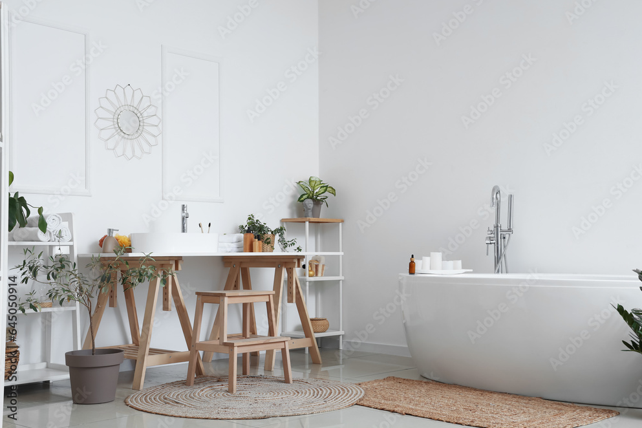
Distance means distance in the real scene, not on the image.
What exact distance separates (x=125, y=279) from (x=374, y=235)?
2.05 meters

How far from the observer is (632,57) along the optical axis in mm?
3543

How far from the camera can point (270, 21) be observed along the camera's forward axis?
5001mm

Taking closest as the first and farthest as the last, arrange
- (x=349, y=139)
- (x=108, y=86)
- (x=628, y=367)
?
(x=628, y=367) < (x=108, y=86) < (x=349, y=139)

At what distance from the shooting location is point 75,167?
3837mm

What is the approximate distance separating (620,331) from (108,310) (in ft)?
9.58

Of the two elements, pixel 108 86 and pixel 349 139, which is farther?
pixel 349 139

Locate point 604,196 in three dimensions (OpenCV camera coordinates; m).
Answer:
(1.63, -0.10, 3.60)

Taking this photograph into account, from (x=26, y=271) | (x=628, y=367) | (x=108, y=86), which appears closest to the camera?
(x=628, y=367)

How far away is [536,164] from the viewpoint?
3.91 meters

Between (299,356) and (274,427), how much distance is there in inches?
79.6

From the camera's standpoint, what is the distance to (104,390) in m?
3.11

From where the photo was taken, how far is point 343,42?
5.14 metres

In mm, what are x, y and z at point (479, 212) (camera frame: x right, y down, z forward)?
(1052, -11, 4164)

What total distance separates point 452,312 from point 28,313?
2353 mm

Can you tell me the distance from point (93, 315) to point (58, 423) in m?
1.08

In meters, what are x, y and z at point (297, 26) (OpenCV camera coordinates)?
(-0.19, -1.55, 5.19)

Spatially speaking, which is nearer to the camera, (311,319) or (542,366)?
(542,366)

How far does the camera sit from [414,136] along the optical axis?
459 cm

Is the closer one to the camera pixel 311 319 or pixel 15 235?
pixel 15 235

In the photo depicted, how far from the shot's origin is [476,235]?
13.6 ft

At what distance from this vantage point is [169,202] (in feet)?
14.0

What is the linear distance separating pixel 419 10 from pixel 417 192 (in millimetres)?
1354
